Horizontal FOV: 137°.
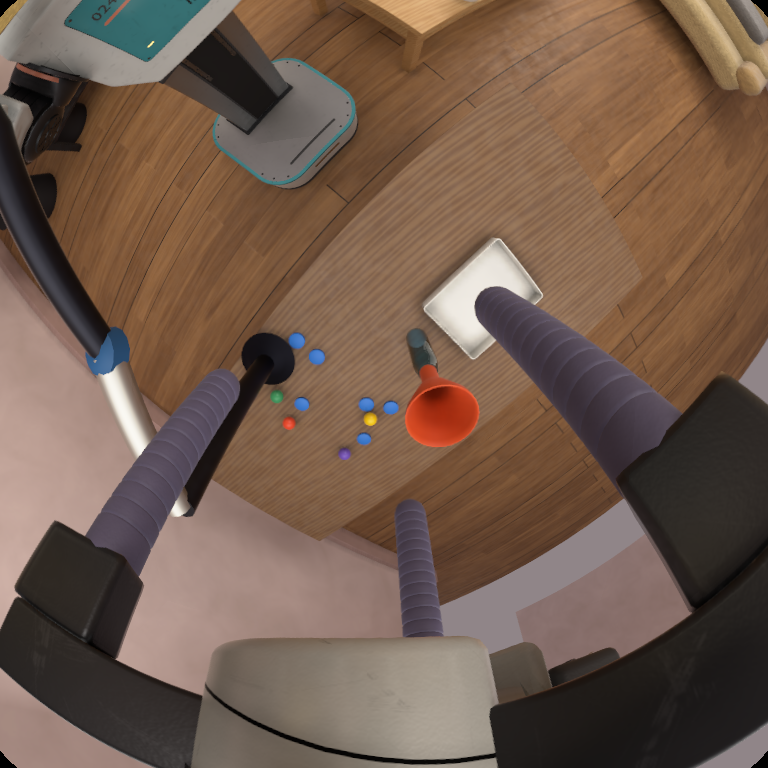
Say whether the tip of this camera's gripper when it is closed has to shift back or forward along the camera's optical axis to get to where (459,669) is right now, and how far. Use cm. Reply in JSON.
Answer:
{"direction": "back", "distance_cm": 11.3}

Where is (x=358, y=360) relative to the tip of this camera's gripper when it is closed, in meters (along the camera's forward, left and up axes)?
(0.725, 0.065, 0.075)

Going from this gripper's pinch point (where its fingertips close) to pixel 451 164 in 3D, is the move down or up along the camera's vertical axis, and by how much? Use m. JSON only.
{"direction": "up", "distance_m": 0.531}

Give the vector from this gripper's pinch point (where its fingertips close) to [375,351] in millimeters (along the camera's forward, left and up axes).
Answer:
(714, 18, 98)

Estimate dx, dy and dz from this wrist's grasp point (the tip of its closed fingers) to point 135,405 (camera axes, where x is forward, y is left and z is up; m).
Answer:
(0.157, 0.288, -0.014)

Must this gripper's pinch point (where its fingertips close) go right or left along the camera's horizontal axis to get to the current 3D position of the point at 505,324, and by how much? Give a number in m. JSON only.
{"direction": "right", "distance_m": 0.039}

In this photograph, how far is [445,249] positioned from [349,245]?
234 mm

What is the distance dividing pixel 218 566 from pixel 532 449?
2.15 metres

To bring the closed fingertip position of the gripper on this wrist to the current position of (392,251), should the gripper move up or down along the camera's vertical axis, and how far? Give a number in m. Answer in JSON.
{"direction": "up", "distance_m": 0.331}

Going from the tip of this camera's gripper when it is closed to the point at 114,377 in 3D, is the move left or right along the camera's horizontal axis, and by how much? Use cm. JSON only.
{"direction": "left", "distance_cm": 29.5}

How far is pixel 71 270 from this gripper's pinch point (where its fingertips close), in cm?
32.4

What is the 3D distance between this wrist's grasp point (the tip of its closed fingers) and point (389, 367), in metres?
0.74

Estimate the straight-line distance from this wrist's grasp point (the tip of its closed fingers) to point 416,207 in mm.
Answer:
692

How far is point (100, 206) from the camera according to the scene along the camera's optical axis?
1.14 m

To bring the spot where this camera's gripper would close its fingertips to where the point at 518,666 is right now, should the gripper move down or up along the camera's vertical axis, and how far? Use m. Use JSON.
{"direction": "down", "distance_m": 0.040}

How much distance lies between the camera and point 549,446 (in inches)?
80.09

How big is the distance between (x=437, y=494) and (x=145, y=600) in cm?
198.2

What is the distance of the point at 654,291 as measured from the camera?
1.49 meters

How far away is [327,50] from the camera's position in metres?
0.90

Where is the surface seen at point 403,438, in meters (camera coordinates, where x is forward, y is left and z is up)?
(0.998, -0.061, -0.172)
